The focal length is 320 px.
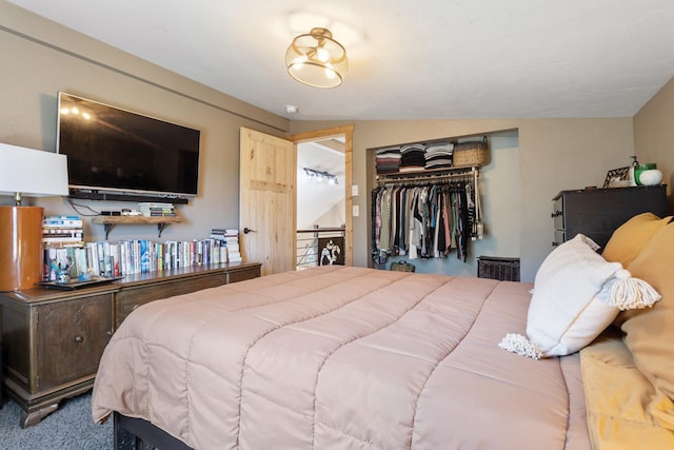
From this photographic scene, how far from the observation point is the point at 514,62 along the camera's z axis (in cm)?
202

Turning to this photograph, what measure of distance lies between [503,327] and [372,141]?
3012 mm

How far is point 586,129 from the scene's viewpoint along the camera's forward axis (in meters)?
2.73

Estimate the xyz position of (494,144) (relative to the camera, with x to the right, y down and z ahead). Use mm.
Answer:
(1814, -922, 3631)

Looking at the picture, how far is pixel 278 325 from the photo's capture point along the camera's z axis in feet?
3.50

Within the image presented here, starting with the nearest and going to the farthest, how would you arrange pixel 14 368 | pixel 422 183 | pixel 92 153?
pixel 14 368
pixel 92 153
pixel 422 183

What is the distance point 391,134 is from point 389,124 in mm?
114

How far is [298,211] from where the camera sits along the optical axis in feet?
24.6

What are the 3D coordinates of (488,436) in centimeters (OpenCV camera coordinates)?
(29, 40, 60)

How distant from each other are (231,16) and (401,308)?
78.4 inches

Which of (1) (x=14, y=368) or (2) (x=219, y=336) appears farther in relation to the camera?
(1) (x=14, y=368)

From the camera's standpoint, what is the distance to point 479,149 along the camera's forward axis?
136 inches

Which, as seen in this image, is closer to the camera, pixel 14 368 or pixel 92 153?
pixel 14 368

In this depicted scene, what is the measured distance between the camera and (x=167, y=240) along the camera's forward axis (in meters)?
2.87

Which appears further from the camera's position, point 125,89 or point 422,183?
point 422,183

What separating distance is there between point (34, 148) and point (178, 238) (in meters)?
1.19

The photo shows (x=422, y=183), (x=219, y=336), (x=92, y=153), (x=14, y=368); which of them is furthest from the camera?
(x=422, y=183)

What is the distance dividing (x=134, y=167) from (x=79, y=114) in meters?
0.49

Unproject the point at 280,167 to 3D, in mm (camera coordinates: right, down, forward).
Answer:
(-703, -723, 3934)

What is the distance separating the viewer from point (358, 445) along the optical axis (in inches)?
28.9

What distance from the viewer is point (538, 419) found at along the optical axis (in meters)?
0.59

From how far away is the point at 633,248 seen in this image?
1143mm

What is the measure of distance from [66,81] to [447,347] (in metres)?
3.00
